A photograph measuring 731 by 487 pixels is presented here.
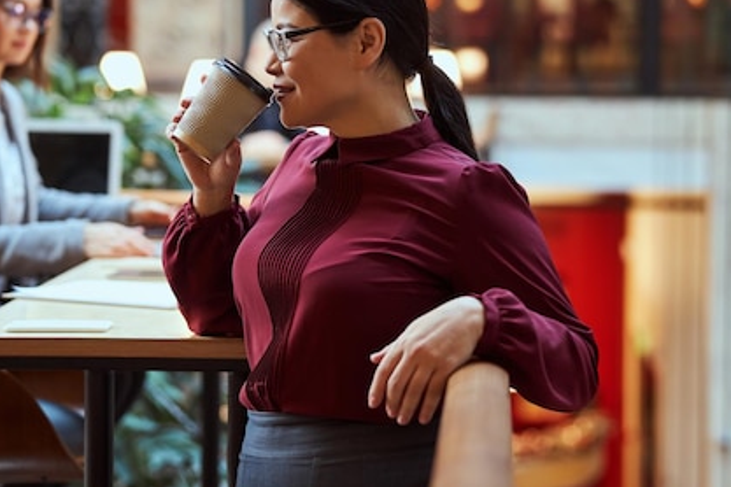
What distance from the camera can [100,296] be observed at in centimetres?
268

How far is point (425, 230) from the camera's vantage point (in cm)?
204

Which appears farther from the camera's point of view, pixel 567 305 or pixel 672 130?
pixel 672 130

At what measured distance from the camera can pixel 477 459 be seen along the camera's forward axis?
4.30 feet

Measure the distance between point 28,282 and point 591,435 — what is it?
43.8ft

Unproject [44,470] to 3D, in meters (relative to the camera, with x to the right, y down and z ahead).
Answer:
(-0.53, 0.37, 2.99)

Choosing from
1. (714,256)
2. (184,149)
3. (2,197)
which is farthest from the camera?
(714,256)

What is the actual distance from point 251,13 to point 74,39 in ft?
4.61

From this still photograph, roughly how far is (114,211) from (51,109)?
208 cm

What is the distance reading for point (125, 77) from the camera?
26.7ft

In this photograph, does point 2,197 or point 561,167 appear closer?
point 2,197

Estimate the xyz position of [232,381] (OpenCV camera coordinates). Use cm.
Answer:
(-19, 19, 258)

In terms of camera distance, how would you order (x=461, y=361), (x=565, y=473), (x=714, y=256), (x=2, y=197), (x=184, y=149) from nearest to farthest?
(x=461, y=361), (x=184, y=149), (x=2, y=197), (x=714, y=256), (x=565, y=473)

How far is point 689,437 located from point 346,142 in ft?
42.8

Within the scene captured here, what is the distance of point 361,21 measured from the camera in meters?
2.08

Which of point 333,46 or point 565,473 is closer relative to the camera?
point 333,46

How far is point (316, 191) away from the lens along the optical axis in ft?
7.08

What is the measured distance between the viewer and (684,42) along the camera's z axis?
13.6 meters

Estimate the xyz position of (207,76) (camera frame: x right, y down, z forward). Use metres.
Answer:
(-0.20, -0.21, 2.26)

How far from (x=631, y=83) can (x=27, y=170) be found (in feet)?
33.8

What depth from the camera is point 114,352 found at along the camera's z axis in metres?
2.34

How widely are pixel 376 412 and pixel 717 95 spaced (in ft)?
38.1

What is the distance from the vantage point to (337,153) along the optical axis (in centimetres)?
219
